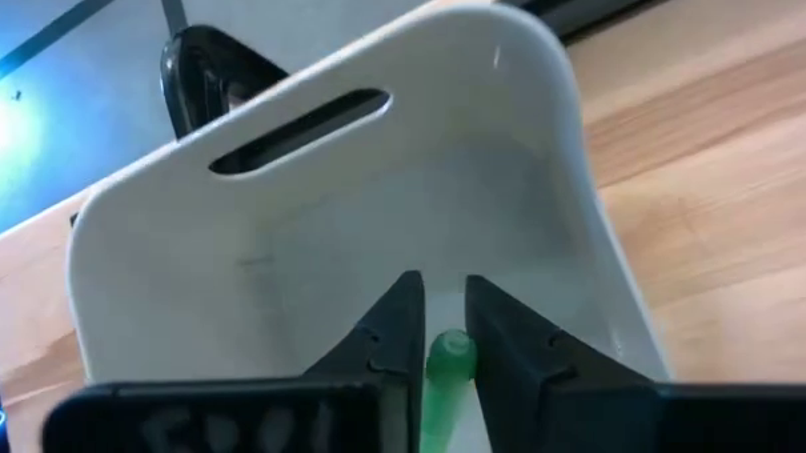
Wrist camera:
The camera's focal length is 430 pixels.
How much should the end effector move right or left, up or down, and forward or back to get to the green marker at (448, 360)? 0.1 cm left, 0.7 cm down, 1.8 cm back
